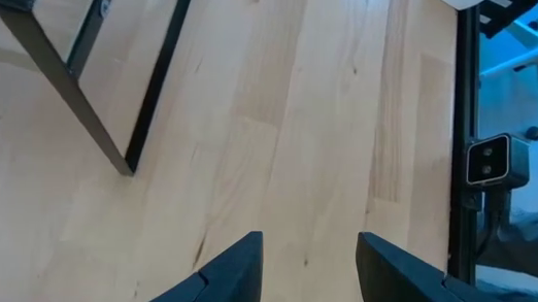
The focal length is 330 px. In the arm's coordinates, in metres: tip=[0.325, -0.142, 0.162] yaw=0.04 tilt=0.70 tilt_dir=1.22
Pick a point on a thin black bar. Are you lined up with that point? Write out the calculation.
Thin black bar: at (466, 204)
Going straight down, the gripper lands at: (228, 269)
Offset right in the image ≈ 0.234 m
Offset up in the image ≈ 0.065 m
Image right, in the arm's axes = (cos(yaw), sin(yaw)) = (cos(0.04), sin(0.04)) = (0.999, 0.040)
Image up, in the arm's axes = (-sin(yaw), cos(yaw)) = (-0.040, 0.999)
Move = offset right × image right + offset up × image up = 0.234 × (0.999, 0.040) + 0.065 × (-0.040, 0.999) = (0.231, 0.074) m
Target = tip + move = (0.325, -0.142) + (0.231, 0.074) = (0.556, -0.068) m
Distance to move = √(0.231² + 0.074²) = 0.243 m
Lined up (within 0.02 m)? 0.243 ≥ 0.02, so no
